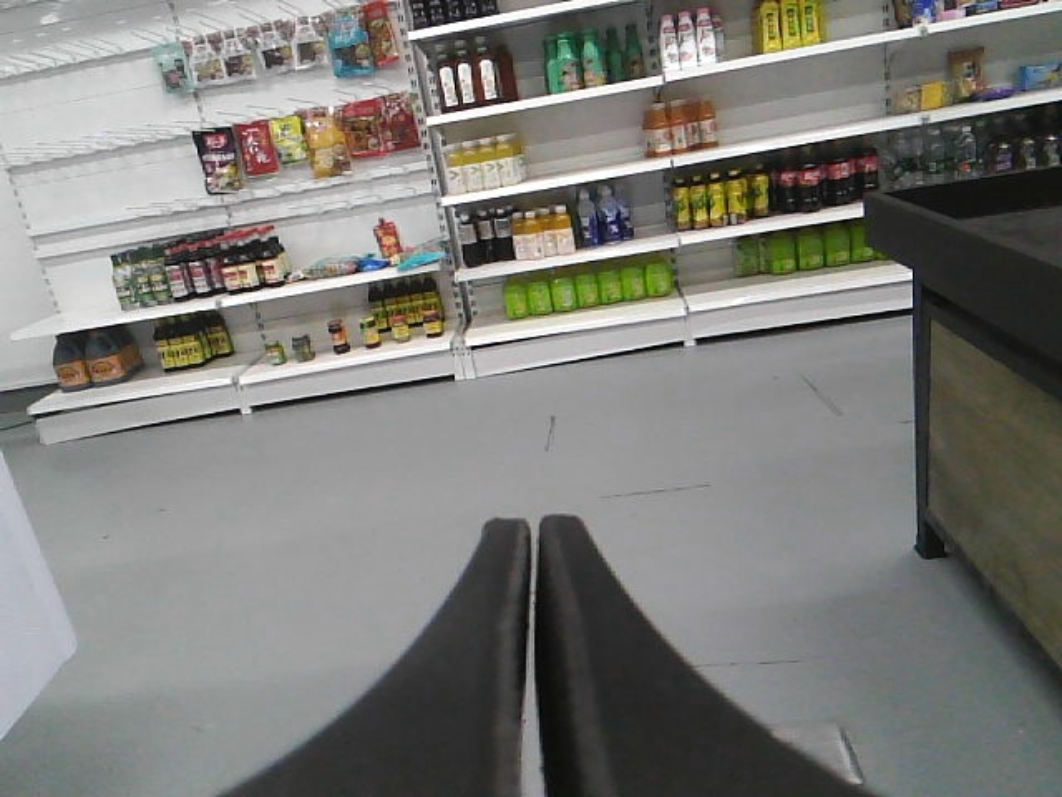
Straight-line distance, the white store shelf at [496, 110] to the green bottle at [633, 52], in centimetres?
Roughly 60.1 cm.

